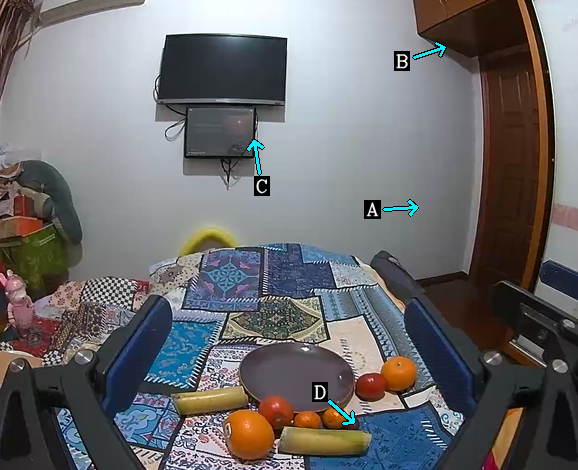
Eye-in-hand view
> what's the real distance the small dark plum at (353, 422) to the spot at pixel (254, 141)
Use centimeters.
approx 141 centimeters
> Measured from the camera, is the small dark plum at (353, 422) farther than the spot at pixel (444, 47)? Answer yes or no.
No.
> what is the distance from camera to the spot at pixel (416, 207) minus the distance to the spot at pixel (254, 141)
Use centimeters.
About 44 centimeters.
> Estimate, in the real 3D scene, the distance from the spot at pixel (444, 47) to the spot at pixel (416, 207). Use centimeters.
It's about 141 centimeters.
